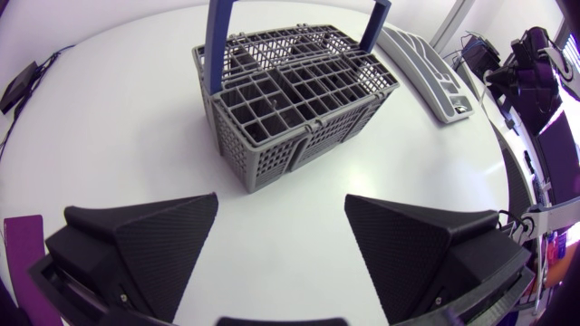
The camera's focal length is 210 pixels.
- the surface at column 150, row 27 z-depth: 40 centimetres.
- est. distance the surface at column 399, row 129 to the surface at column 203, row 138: 35 centimetres.
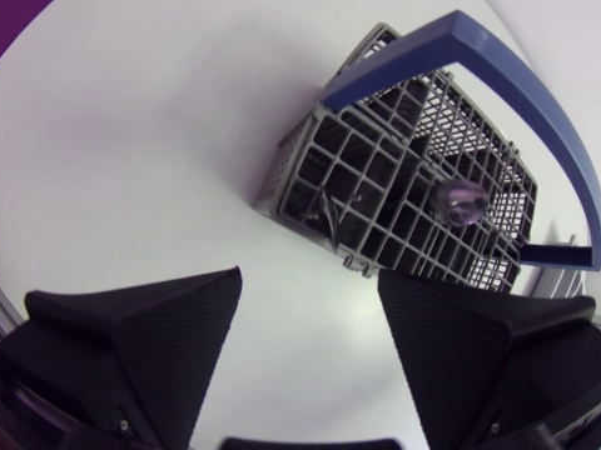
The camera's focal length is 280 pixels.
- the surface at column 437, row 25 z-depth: 7 centimetres.
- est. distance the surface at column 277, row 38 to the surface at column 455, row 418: 32 centimetres.
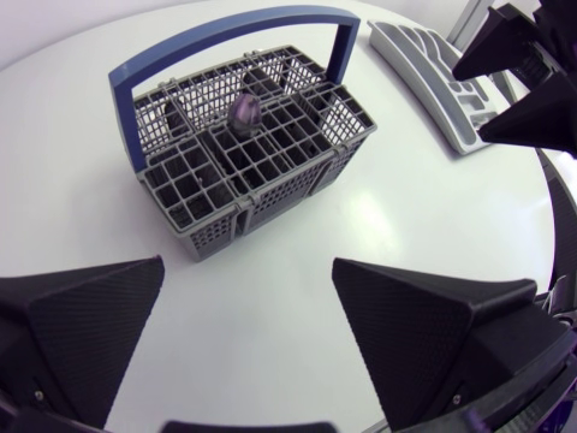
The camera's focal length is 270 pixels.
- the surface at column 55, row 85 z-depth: 32 centimetres.
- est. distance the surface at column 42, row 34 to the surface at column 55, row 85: 23 centimetres.
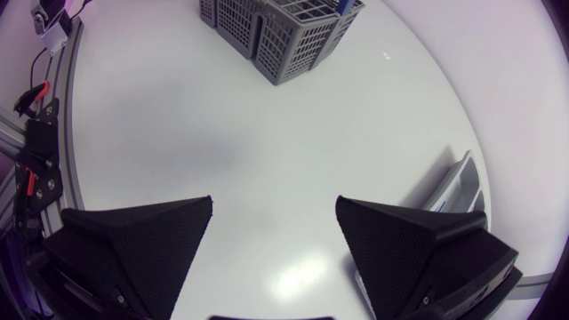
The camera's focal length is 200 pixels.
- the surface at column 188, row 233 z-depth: 8 centimetres.
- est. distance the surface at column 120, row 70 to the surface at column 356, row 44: 44 centimetres.
